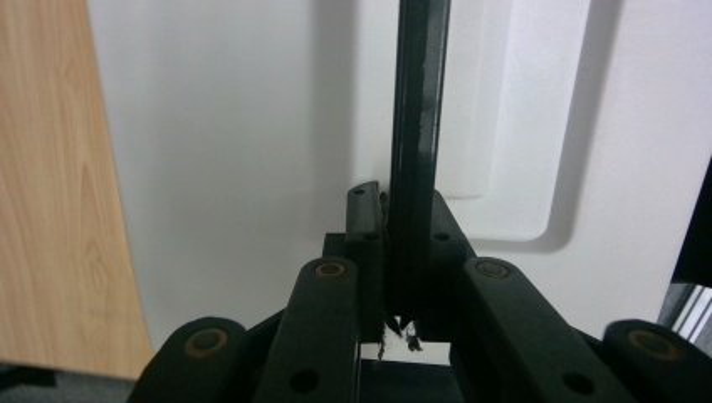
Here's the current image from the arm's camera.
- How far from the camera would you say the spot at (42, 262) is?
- The camera is 355 millimetres from the spot at (42, 262).
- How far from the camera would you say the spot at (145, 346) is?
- The camera is 385 millimetres from the spot at (145, 346).
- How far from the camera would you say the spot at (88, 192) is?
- The camera is 329 millimetres from the spot at (88, 192).
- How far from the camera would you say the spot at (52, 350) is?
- The camera is 391 millimetres from the spot at (52, 350).
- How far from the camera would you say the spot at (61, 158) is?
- The camera is 318 millimetres from the spot at (61, 158).
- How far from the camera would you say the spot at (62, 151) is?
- The camera is 316 millimetres from the spot at (62, 151).
